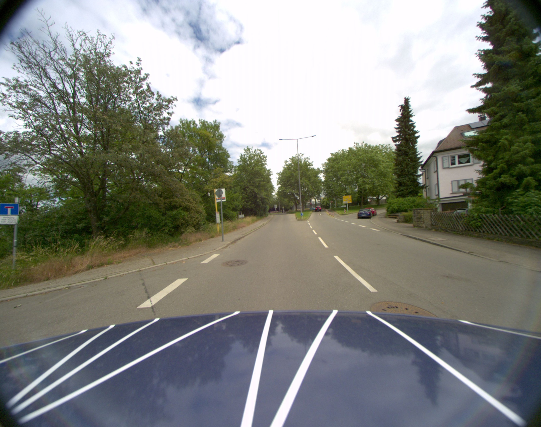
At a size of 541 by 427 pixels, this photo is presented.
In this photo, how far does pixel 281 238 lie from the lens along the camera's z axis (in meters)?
12.0

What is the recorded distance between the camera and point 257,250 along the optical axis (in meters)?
8.78

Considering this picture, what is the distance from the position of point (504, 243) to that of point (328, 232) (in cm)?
786

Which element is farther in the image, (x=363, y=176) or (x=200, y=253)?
(x=363, y=176)

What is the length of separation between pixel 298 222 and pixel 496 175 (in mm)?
18939

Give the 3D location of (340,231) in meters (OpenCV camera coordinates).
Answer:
(5.04, 1.20, 13.97)

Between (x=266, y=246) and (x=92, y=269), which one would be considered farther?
(x=266, y=246)

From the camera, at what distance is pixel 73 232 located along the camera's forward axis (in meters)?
8.78

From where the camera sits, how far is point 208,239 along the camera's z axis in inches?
478

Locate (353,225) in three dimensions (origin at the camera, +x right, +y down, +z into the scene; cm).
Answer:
(786, 99, 1833)

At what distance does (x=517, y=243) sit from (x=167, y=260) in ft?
41.9

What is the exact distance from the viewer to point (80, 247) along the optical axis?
8.10 m

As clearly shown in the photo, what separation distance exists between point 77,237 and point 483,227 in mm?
18682

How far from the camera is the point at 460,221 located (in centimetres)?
939

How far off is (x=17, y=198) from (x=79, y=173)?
21974 millimetres

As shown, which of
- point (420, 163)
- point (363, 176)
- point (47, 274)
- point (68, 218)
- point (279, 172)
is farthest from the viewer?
point (279, 172)

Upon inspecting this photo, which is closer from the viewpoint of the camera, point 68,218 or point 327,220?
point 68,218

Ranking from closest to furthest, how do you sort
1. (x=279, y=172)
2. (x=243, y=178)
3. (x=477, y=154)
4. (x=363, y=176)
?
(x=477, y=154), (x=243, y=178), (x=363, y=176), (x=279, y=172)

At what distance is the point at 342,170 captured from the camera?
55451 millimetres

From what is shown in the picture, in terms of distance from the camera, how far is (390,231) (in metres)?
13.4

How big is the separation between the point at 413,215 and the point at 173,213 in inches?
644

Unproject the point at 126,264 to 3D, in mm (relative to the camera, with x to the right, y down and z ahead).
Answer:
(-5554, 1854, 7257)

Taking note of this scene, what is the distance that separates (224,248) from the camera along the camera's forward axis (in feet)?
30.7
